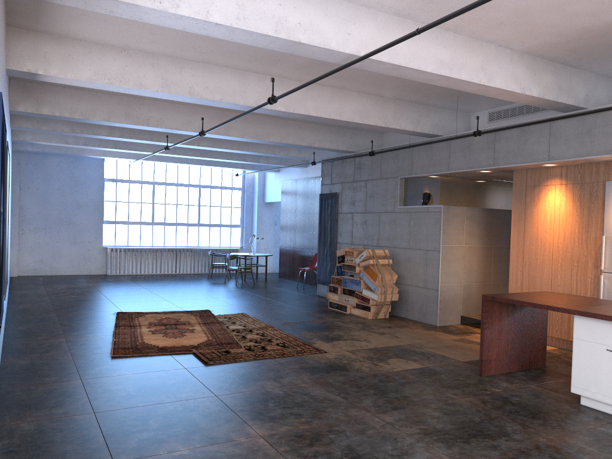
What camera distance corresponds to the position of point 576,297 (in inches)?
245

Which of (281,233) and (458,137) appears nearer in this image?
(458,137)

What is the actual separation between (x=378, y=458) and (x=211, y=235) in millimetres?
15170

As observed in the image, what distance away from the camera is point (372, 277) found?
9.95 meters

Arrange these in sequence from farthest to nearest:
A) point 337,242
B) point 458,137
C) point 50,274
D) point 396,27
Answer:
point 50,274 > point 337,242 > point 458,137 > point 396,27

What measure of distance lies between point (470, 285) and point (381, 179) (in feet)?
9.33

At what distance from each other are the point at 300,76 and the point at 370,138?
4.64m

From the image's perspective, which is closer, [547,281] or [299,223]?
[547,281]

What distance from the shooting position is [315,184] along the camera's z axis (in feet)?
50.6

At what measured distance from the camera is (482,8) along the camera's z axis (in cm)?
539

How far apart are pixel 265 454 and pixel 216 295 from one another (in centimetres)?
884

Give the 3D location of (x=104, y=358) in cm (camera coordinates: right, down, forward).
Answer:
(-273, 144, 646)

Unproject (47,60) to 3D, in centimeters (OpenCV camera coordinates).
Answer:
(-348, -224, 656)

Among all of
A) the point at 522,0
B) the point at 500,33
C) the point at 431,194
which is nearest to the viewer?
the point at 522,0

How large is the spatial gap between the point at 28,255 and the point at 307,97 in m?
11.3

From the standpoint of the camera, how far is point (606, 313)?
5007 millimetres

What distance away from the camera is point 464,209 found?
960 cm

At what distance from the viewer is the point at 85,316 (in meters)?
9.24

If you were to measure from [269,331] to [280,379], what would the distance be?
99.8 inches

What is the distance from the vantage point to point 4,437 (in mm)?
4056

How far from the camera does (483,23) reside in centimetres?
578

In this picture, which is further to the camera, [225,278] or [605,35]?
[225,278]

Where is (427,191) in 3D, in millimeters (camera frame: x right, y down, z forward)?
(1832, -922, 9851)
